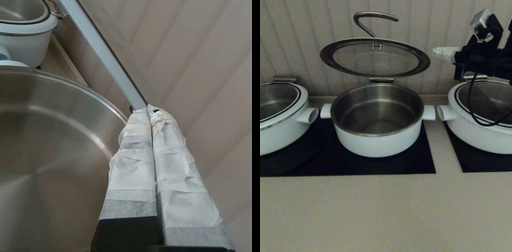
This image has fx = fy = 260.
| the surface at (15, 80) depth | 43.0 centimeters. |
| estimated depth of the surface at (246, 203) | 37.9 centimeters. |
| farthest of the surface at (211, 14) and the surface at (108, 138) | The surface at (108, 138). |
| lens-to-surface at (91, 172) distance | 45.3 centimeters. |
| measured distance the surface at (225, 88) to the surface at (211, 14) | 11.7 centimeters. |
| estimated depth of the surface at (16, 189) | 38.3 centimeters. |
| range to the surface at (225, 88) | 39.2 centimeters. |
